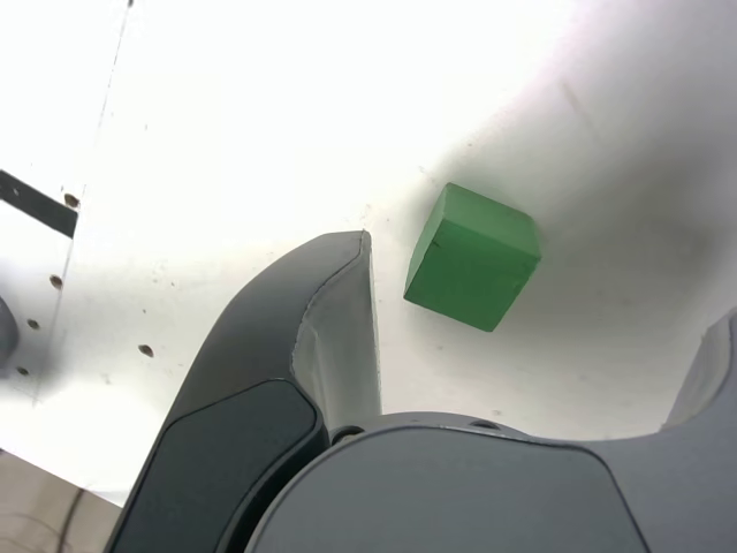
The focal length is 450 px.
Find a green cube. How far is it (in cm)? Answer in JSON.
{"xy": [471, 257], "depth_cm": 16.8}
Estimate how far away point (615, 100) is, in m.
0.168
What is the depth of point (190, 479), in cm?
6.2
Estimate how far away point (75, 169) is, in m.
0.229
